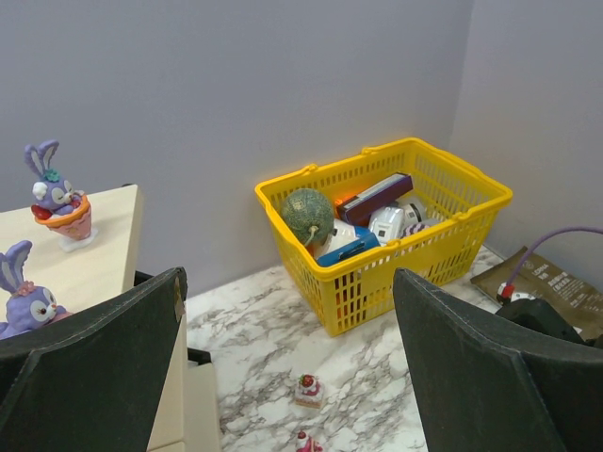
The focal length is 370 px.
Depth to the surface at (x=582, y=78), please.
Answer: around 68.0 cm
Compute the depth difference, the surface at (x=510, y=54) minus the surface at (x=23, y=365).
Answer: around 71.9 cm
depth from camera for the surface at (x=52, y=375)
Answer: around 7.2 cm
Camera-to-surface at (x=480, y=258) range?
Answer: around 92.6 cm
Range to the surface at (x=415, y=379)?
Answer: around 12.1 cm
